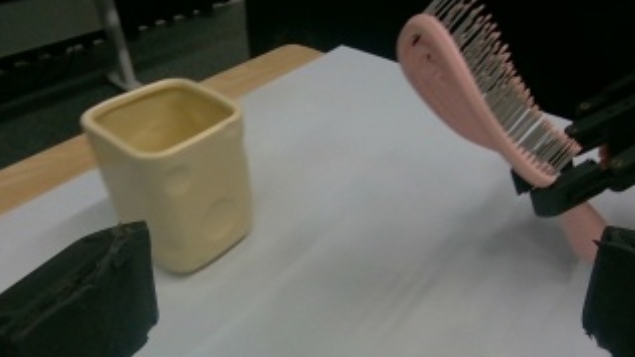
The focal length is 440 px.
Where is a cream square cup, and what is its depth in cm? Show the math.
Position in the image: (164, 132)
Opposite edges: (148, 85), (216, 256)
Size in the image = sqrt((216 - 148)**2 + (256 - 85)**2) = 184 px
Actual size ~ 13.0 cm
Depth = focal length * actual size / size in the image = 440 * 13.0 / 184 = 31.1 cm
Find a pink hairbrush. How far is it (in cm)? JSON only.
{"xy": [462, 77], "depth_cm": 19.8}
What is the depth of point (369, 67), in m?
0.59
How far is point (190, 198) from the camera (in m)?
0.28
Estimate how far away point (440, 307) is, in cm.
31.5
